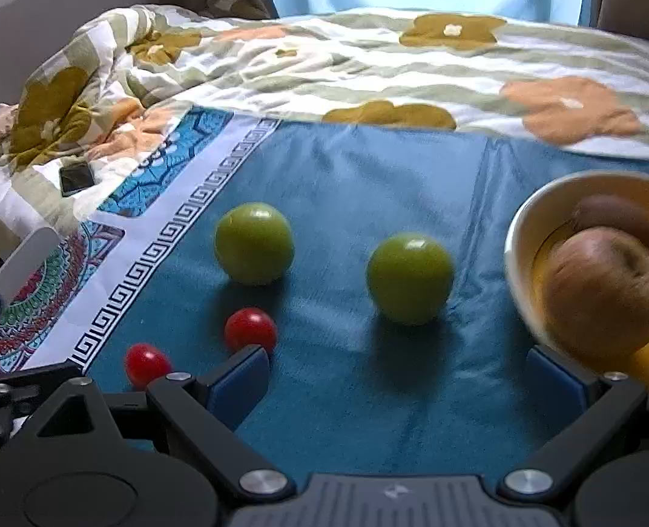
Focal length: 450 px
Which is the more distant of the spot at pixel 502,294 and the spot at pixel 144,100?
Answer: The spot at pixel 144,100 sits farther back.
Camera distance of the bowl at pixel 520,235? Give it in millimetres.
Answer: Looks like 266 mm.
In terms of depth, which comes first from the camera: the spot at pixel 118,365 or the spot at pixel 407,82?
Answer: The spot at pixel 118,365, by the look of it.
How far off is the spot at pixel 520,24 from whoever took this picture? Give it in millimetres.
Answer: It's roughly 1037 mm from the lens.
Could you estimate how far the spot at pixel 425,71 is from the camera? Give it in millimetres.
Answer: I'd say 938 mm.
